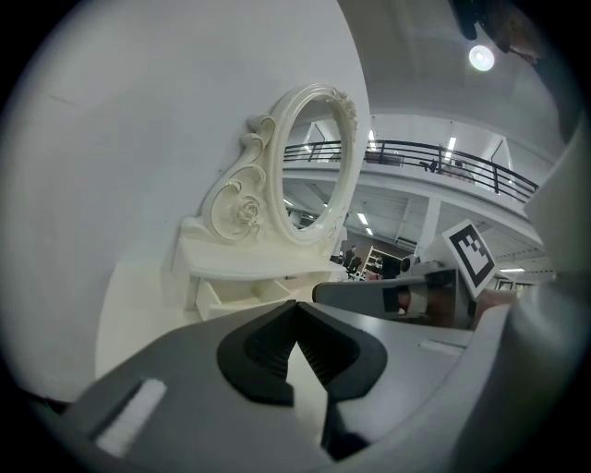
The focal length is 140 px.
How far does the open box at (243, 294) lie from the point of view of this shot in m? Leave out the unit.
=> 0.25
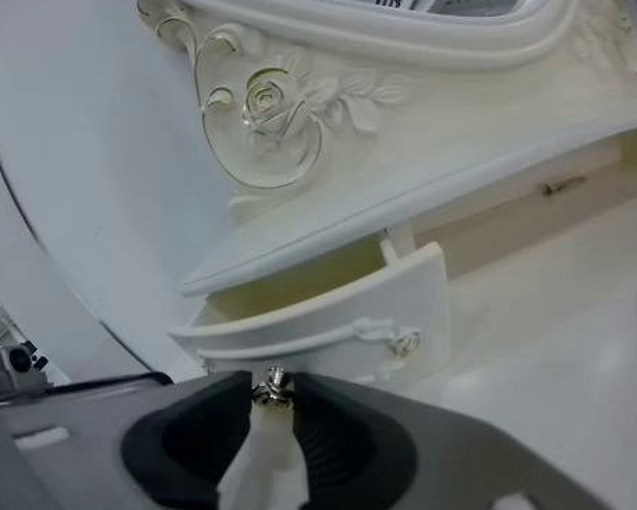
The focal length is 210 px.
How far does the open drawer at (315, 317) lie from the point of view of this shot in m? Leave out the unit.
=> 0.09
